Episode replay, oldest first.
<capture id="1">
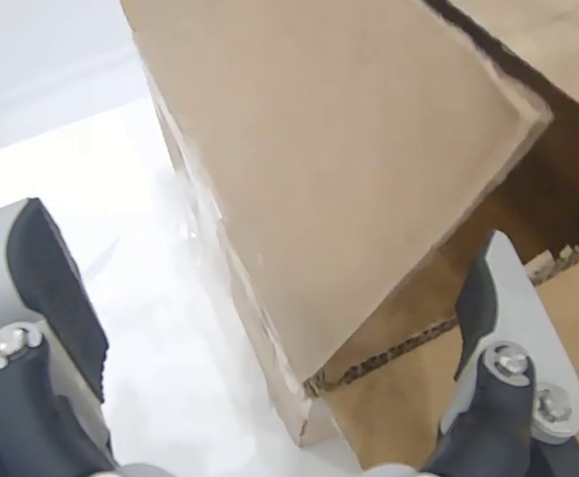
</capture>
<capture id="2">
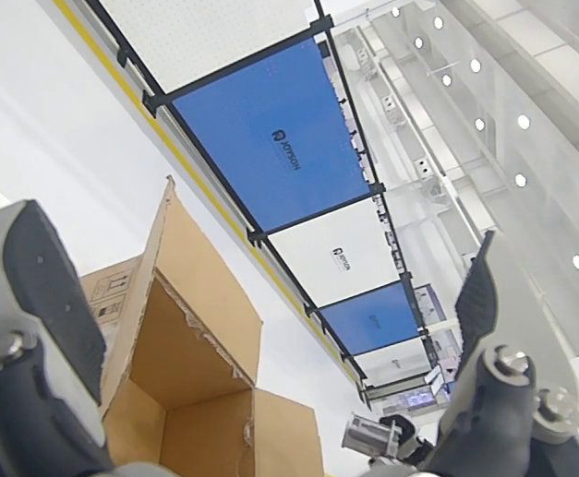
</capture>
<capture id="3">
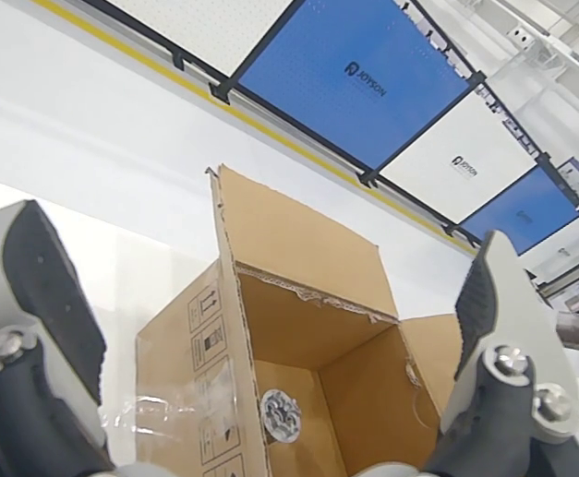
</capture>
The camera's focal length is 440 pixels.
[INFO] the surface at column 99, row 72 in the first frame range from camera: 1.38 metres
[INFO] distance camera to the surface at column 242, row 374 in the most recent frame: 0.34 metres
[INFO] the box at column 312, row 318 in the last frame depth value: 0.55 metres
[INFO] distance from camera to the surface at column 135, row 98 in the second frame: 2.43 metres
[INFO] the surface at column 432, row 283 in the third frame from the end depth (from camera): 0.34 metres
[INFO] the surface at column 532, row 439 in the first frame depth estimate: 0.09 metres
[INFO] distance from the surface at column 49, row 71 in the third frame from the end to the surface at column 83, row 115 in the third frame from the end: 0.28 metres
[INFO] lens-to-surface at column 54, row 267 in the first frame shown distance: 0.10 metres
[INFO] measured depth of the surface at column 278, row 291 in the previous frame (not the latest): 3.93 metres
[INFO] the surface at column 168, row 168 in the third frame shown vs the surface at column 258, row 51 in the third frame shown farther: the surface at column 258, row 51 in the third frame shown
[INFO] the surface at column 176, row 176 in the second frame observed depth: 2.63 metres
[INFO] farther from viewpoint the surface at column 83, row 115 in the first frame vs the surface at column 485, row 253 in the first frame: the surface at column 83, row 115 in the first frame
